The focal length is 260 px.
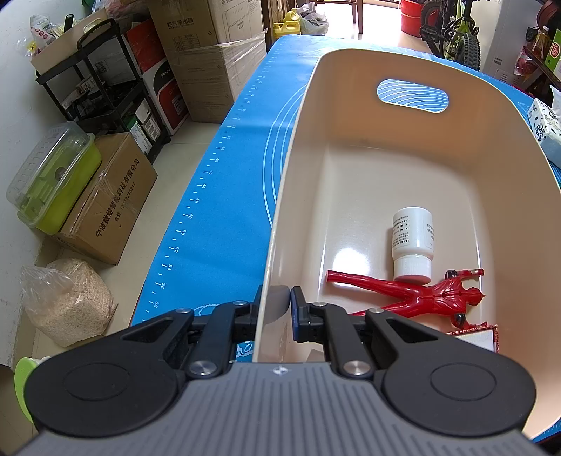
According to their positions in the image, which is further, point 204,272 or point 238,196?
point 238,196

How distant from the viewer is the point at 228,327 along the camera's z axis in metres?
0.083

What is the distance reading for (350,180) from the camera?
0.259 meters

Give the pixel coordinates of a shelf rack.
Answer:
(102,81)

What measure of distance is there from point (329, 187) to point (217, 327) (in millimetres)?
202

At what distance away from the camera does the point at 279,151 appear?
0.942 feet

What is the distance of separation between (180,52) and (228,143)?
0.724 m

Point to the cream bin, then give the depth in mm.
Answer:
(351, 147), 274 mm

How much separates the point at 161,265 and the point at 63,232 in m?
0.585

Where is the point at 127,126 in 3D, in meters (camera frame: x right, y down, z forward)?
(-0.543, -0.369, 0.754)

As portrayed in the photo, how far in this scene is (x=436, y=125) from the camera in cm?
23.0

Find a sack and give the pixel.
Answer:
(67, 302)

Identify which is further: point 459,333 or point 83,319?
point 83,319

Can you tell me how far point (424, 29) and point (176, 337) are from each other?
1164 millimetres

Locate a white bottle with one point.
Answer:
(412, 239)

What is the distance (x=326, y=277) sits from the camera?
0.208 m

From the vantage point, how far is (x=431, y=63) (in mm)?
180

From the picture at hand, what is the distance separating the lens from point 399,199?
0.244 meters

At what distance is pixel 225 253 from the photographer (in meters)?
0.235

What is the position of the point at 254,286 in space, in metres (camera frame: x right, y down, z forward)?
(-0.024, 0.047, 0.219)

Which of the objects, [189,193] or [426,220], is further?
[189,193]

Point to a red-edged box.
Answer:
(480, 335)
